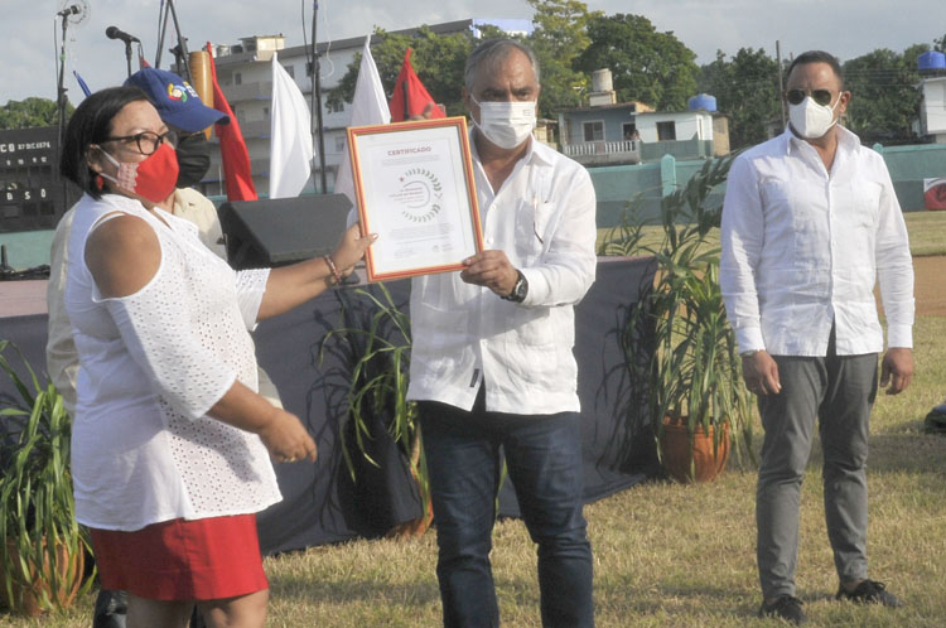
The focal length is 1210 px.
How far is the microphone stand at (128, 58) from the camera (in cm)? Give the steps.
Opposite edges: (127, 43), (127, 77)
Physical size across the view ~ 27.2 cm
Size in pixels = 77 - 43 = 34 px
Distance from the camera = focal length * physical size / size in pixels = 1210 * 27.2 / 34 = 968.0 cm
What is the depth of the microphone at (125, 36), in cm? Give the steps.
Opposite edges: (105, 30), (140, 43)
Physical size across the view ~ 30.2 cm
Size in pixels = sqrt((140 - 105)**2 + (43 - 30)**2) = 37 px
Distance from the camera = focal length * physical size / size in pixels = 1210 * 30.2 / 37 = 987.6 cm
